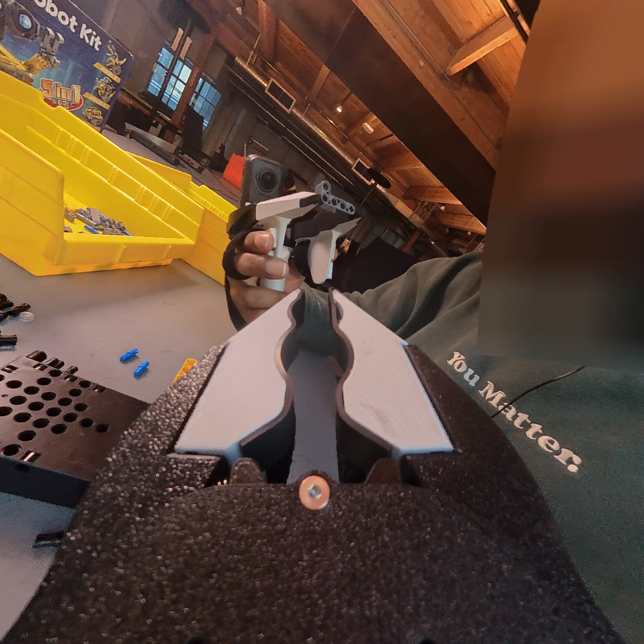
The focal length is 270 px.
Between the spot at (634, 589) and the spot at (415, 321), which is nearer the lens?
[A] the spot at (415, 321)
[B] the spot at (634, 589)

B

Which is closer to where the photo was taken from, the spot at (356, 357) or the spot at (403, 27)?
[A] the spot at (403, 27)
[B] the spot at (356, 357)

B

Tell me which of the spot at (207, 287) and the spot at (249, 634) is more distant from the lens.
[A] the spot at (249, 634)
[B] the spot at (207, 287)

B

